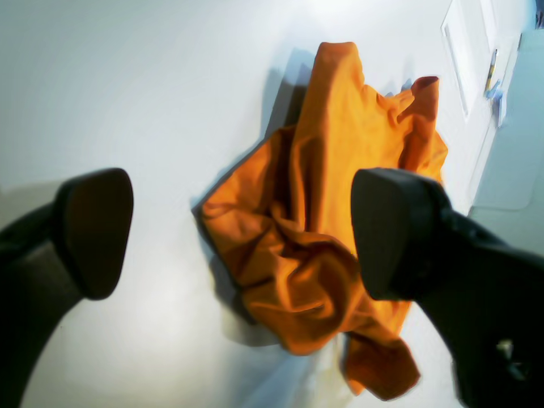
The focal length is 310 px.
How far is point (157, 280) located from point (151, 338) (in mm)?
42

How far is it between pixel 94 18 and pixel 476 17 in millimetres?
739

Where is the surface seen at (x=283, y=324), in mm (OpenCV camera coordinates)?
(9, 99, 253)

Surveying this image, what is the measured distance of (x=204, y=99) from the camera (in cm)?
23.1

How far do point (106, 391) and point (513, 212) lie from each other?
843 millimetres

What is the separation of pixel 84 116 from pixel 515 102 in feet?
3.437

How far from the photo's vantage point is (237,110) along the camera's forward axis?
0.253m

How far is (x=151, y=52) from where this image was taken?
20.2 cm

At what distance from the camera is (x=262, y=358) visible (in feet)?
0.977

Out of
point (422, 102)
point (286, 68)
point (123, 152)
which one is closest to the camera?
point (123, 152)

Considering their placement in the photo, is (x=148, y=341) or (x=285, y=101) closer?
(x=148, y=341)

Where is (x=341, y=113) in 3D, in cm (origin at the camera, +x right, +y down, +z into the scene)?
(5.9, -7.8, 27.3)

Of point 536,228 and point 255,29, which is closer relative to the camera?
point 255,29

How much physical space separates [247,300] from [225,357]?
63mm

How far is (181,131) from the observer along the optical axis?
0.723 feet

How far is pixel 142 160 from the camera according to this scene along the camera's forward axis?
203 mm

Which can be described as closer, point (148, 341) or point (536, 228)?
point (148, 341)

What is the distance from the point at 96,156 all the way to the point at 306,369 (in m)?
0.308

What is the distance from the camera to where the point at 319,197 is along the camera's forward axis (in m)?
0.252

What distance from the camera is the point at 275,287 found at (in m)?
0.242

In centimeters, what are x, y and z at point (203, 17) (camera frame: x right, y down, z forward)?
(-5.1, -13.9, 22.6)

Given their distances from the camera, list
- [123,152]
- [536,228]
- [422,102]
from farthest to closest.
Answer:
[536,228], [422,102], [123,152]

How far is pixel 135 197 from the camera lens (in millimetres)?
202
